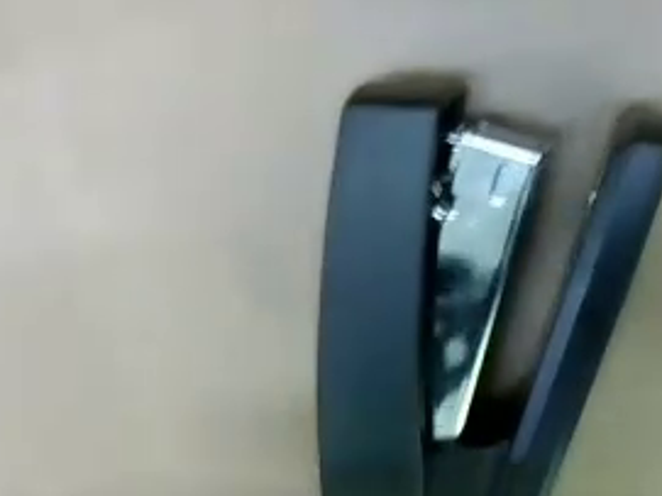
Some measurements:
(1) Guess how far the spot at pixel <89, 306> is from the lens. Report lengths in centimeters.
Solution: It's roughly 20.1 centimeters from the lens.
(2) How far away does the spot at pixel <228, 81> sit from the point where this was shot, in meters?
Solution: Approximately 0.178 meters.
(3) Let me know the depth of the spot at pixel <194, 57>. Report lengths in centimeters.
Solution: Close to 17.8 centimeters.
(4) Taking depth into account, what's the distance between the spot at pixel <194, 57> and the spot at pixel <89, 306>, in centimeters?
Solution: I get 6.2 centimeters.
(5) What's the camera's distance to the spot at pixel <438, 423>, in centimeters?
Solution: Looks like 16.3 centimeters.
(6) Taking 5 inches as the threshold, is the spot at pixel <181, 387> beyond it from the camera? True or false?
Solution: true
